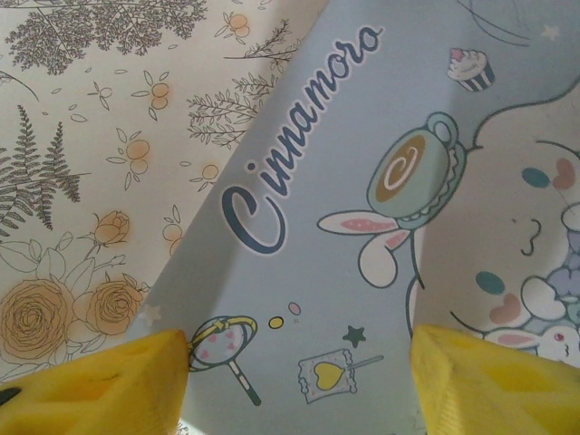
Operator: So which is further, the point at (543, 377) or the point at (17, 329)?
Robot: the point at (17, 329)
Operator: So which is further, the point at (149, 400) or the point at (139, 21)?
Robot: the point at (139, 21)
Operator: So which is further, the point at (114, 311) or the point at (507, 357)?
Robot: the point at (114, 311)
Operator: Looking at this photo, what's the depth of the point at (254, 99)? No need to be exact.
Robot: roughly 195 millimeters
